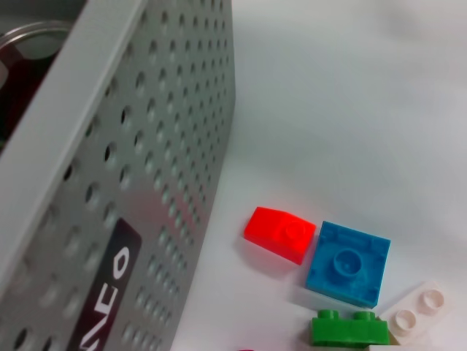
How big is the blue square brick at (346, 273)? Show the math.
True span ≈ 3.3 cm
Endpoints: (339, 299), (358, 231)
Span in the image = √((358 - 339)² + (299 - 231)²) = 71 px
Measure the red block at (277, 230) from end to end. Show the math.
True span ≈ 3.2 cm
Endpoints: (251, 218), (308, 245)
Span in the image = √((308 - 251)² + (245 - 218)²) = 63 px
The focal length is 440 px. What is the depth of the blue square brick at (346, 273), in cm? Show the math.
Depth = focal length · true span / span in the image = 440 · 3.3 / 71 = 20.5 cm
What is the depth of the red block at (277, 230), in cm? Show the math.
Depth = focal length · true span / span in the image = 440 · 3.2 / 63 = 22.3 cm
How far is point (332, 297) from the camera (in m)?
0.208
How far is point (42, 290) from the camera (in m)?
0.085
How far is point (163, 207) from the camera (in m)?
0.142
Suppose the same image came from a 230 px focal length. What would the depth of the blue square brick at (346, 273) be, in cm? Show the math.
Depth = focal length · true span / span in the image = 230 · 3.3 / 71 = 10.7 cm
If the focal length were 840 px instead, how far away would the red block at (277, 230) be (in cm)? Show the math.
Depth = focal length · true span / span in the image = 840 · 3.2 / 63 = 42.7 cm
